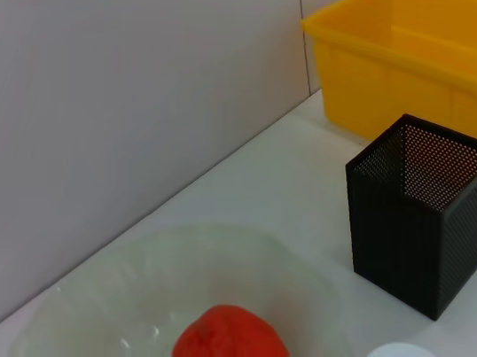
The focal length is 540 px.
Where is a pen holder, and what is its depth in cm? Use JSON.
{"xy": [425, 215], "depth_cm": 32.5}
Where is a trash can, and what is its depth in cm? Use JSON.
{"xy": [450, 91], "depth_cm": 41.9}
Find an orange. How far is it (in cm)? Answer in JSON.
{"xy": [230, 336], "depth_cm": 32.2}
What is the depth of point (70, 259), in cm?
45.7
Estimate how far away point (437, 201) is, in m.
0.413
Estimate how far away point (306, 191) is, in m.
0.499
